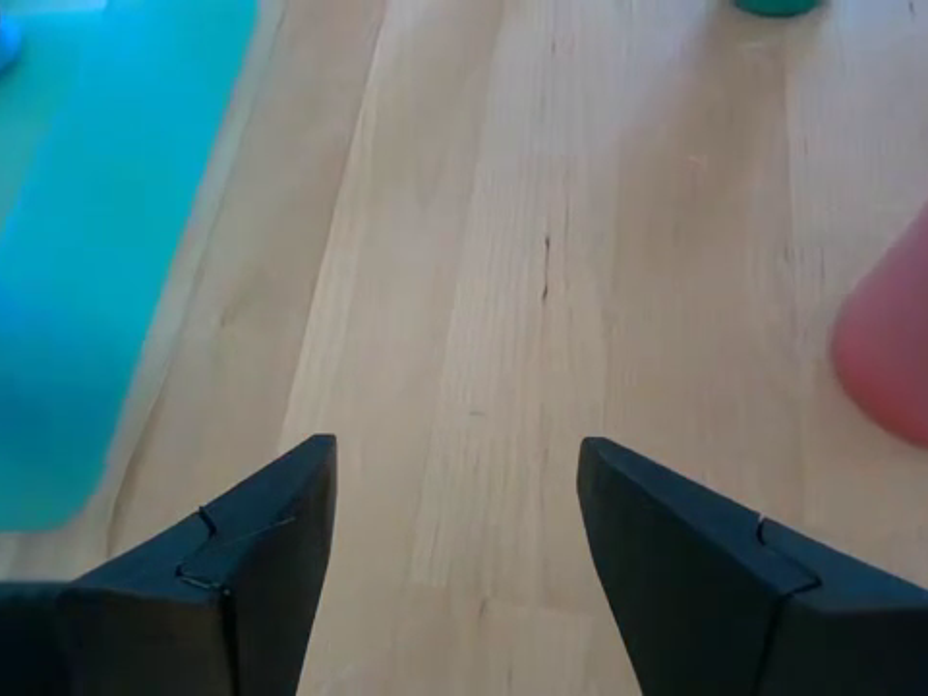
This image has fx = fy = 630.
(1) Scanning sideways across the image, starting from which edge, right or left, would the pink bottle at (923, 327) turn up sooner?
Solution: right
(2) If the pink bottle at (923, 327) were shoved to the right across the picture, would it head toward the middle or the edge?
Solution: the edge
